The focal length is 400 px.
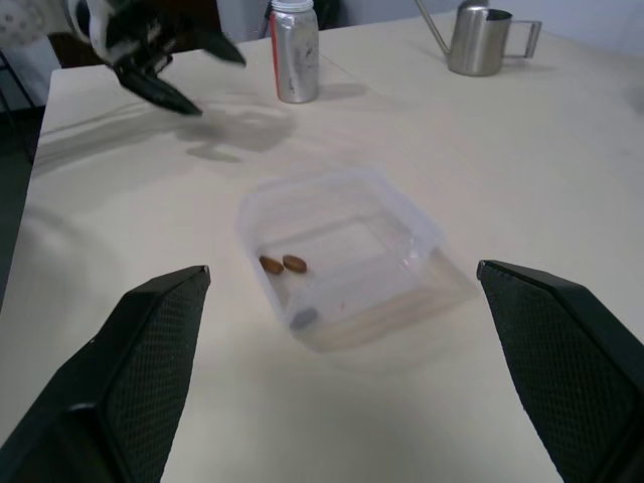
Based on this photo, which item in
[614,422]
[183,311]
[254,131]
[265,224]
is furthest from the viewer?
[254,131]

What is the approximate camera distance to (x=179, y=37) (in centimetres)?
36.8

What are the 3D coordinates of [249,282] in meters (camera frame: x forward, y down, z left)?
(0.272, 0.028, 0.045)

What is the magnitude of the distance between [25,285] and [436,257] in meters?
0.290

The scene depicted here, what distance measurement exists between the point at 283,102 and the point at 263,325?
34.8cm

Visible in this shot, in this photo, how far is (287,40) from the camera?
1.502 ft

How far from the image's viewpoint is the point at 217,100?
512 mm

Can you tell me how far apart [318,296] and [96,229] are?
7.70 inches

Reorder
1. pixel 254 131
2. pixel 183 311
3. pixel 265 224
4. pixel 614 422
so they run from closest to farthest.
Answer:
pixel 614 422 < pixel 183 311 < pixel 265 224 < pixel 254 131

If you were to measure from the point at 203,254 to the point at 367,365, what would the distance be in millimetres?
145

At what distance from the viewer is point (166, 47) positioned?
368 mm

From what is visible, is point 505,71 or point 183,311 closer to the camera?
point 183,311

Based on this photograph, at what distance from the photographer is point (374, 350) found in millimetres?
230

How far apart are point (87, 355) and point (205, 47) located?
1.251 feet

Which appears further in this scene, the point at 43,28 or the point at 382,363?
the point at 43,28

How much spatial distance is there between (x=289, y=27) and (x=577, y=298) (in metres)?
0.460

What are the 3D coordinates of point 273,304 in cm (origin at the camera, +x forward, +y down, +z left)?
(25.4, 4.0, 2.6)

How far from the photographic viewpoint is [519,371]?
0.083 metres

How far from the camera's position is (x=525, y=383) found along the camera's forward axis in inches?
3.19

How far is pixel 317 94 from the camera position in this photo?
51.6 centimetres

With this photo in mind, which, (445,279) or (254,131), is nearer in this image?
(445,279)

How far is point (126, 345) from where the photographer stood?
0.204 ft

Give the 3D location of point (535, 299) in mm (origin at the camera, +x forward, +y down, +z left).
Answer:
(78, 12, -44)
